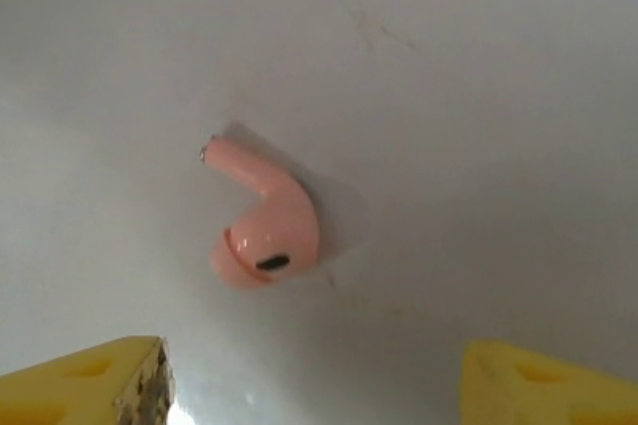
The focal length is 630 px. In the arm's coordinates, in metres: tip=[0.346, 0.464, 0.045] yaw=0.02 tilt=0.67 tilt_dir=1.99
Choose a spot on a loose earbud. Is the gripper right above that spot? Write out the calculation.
Loose earbud: at (264, 227)
Where the gripper would land: (350, 341)
Offset right in the image: about -0.014 m
Offset up in the image: about 0.020 m
Image right, in the arm's axes = (cos(yaw), sin(yaw)) = (cos(0.02), sin(0.02)) = (1.000, 0.020)
Image up, in the arm's axes = (-sin(yaw), cos(yaw)) = (-0.020, 1.000)
Move = offset right * image right + offset up * image up = -0.014 * (1.000, 0.020) + 0.020 * (-0.020, 1.000) = (-0.014, 0.020) m
New position = tip + move = (0.346, 0.464) + (-0.014, 0.020) = (0.332, 0.484) m
Distance to move = sqrt((-0.014)^2 + 0.020^2) = 0.024 m
Lined up (within 0.02 m)? 0.024 >= 0.02, so no
